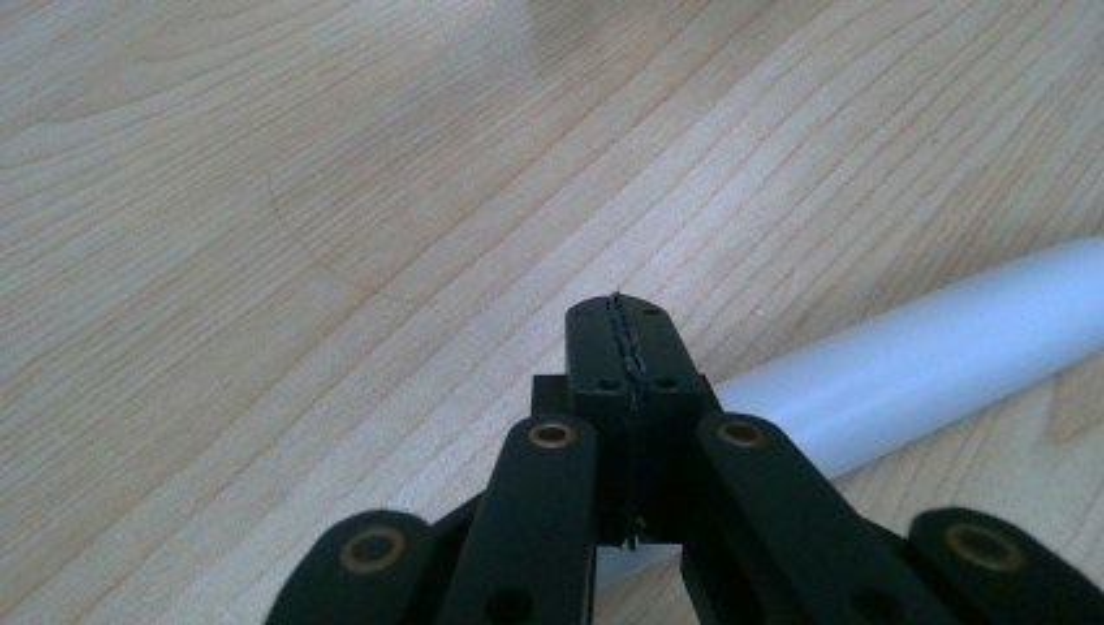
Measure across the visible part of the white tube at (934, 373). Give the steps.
True size ≈ 2.5 cm
Opposite edges: (906, 306), (955, 421)
Size in the image = √((955 - 906)² + (421 - 306)²) = 125 px
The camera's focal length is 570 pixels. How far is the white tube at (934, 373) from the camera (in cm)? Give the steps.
Distance from the camera = focal length × true size / size in the image = 570 × 2.5 / 125 = 11.4 cm
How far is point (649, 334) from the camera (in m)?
0.090
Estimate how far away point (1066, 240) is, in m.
0.137
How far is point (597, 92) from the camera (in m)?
0.153
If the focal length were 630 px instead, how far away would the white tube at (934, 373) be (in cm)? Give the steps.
Distance from the camera = focal length × true size / size in the image = 630 × 2.5 / 125 = 12.6 cm
